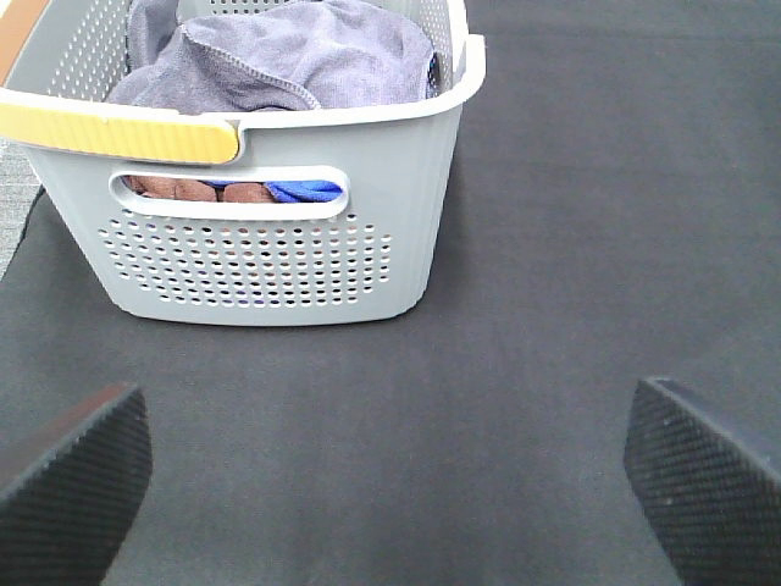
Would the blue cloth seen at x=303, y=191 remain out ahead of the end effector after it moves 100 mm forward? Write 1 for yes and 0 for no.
1
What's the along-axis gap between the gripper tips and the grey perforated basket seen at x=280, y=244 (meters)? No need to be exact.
Roughly 0.23 m ahead of the tips.
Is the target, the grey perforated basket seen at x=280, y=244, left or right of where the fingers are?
Looks like left.
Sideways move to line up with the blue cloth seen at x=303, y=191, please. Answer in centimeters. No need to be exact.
Maybe 5 cm to the left.
